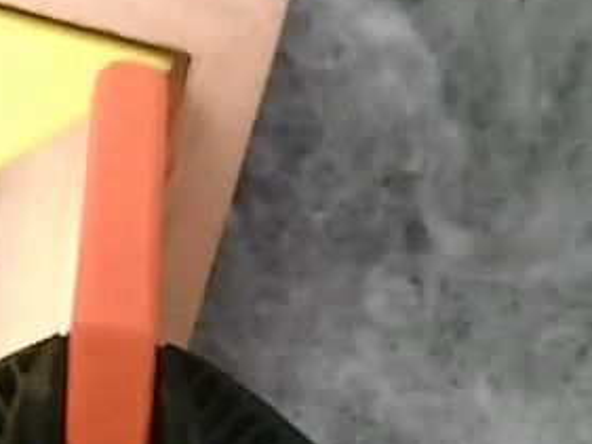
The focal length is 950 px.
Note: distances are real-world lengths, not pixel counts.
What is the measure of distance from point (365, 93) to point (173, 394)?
48 millimetres

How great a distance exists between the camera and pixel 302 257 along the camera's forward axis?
13.7 cm

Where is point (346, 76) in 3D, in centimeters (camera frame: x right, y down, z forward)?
(0.7, -2.0, 12.9)

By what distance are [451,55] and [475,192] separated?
0.019 m

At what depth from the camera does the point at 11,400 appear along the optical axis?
11.2 cm

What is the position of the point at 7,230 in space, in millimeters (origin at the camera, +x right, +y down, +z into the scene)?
(-40, 1, 128)

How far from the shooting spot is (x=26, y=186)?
124 millimetres

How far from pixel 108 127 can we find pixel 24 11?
2.0 centimetres

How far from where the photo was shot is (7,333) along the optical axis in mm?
134

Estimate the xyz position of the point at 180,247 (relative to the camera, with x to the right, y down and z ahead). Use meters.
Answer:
(-0.016, 0.003, 0.127)

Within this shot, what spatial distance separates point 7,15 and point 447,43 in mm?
58

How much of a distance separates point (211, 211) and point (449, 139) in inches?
1.34

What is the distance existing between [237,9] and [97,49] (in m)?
0.018

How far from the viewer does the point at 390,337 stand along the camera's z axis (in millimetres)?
142

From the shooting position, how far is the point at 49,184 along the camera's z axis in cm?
12.4

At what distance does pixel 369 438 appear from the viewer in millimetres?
147

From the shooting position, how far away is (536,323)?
14.3 cm

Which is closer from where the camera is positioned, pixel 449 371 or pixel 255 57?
pixel 255 57

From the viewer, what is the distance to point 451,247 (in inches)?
5.44

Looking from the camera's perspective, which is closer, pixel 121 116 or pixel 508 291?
pixel 121 116
